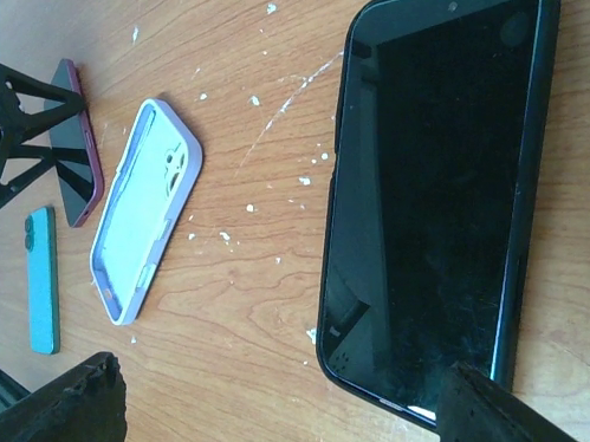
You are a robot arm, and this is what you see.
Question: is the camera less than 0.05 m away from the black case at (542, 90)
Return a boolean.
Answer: False

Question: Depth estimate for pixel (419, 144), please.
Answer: About 0.160 m.

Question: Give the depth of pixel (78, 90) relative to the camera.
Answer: About 0.399 m from the camera.

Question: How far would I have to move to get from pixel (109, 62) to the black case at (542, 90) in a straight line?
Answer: It comes to 0.331 m.

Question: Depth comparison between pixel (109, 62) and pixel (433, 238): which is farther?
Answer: It would be pixel (109, 62).

